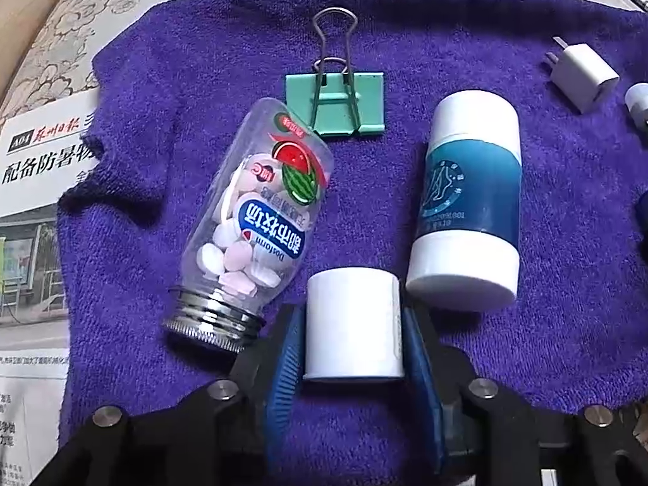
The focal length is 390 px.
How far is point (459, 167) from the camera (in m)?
0.119
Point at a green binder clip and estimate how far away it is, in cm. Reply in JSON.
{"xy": [338, 104], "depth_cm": 15.6}
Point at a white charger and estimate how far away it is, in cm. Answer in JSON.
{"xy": [580, 73], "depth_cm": 16.7}
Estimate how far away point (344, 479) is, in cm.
7.8
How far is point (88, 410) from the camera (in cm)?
8.0
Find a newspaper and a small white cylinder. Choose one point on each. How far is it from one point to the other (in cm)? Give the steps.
Newspaper: pixel (22, 167), depth ≈ 15.6 cm
Small white cylinder: pixel (352, 307), depth ≈ 10.4 cm
Gap in the image plane ≈ 18.9 cm
Depth gap = 15.6 - 10.4 = 5.2 cm
Distance = √(gap in the image plane² + depth gap²) = √(18.9² + 5.2²) = 19.6 cm
